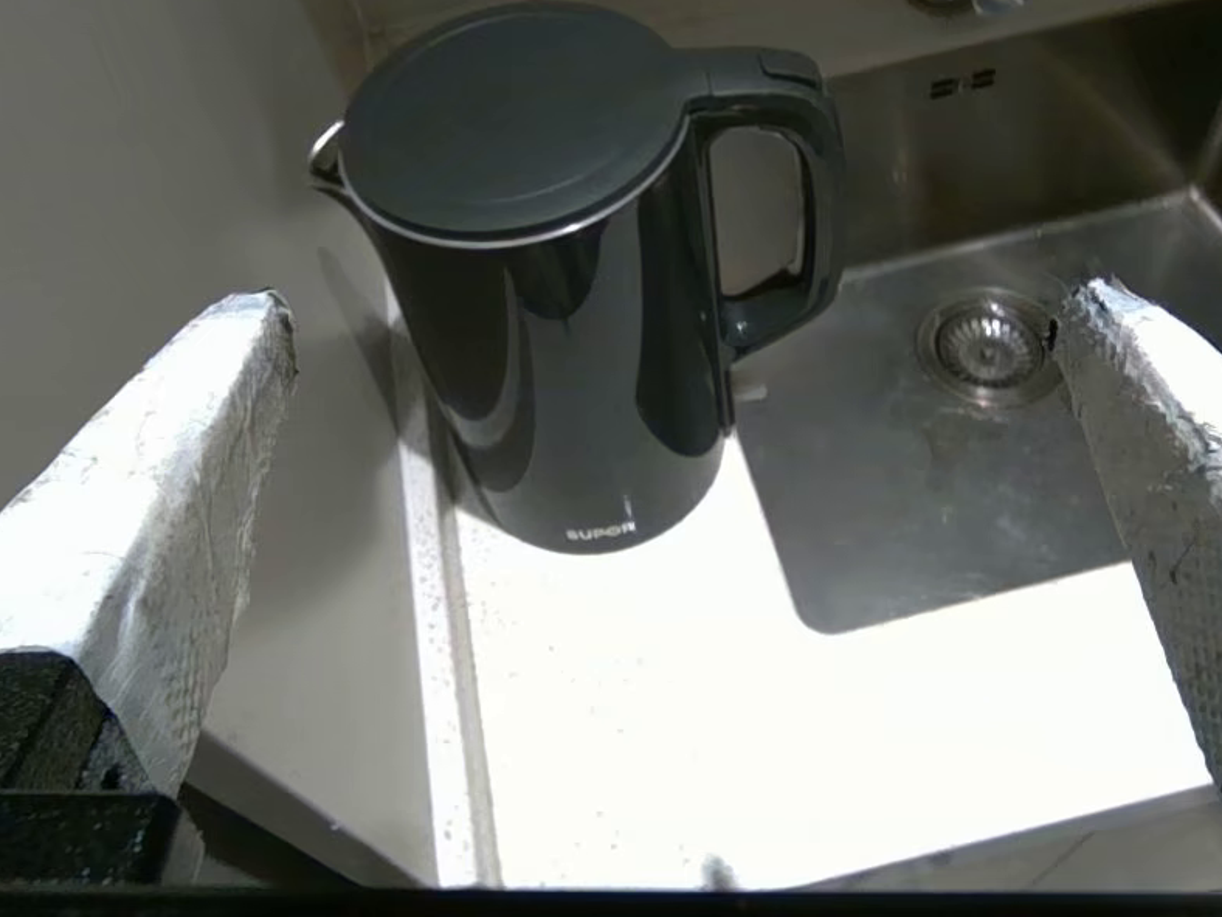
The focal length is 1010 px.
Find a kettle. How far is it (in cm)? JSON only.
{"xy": [514, 154], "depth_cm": 34.7}
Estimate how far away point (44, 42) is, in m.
0.229
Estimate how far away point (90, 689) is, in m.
0.071
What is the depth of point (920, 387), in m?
0.798
